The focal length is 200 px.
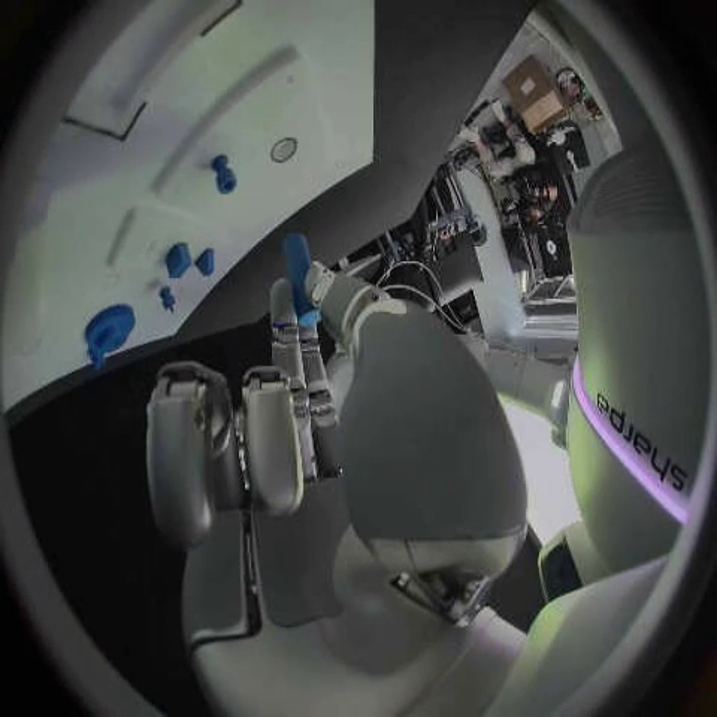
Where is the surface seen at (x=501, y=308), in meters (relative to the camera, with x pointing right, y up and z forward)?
(2.323, 0.618, 2.625)

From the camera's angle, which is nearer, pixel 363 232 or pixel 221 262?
pixel 221 262

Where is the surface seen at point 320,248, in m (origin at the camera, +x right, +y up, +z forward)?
(-0.068, 0.183, 0.397)

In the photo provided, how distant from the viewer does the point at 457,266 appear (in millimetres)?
1309

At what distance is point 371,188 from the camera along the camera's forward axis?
0.27 metres

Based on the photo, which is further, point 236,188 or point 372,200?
point 372,200

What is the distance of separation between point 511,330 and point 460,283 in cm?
224.4

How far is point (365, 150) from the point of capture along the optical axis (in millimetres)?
175

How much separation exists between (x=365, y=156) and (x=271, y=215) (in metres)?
0.12

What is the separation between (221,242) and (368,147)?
177 millimetres

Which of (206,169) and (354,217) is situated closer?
(206,169)

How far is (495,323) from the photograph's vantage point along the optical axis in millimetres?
2703

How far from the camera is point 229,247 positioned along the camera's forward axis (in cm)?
19.2

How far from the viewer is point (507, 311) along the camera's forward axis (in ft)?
8.57

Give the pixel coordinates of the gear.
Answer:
(108, 330)

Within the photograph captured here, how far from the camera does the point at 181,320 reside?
0.26m

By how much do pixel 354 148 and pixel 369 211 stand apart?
204mm

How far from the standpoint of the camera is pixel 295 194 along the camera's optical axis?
0.18m
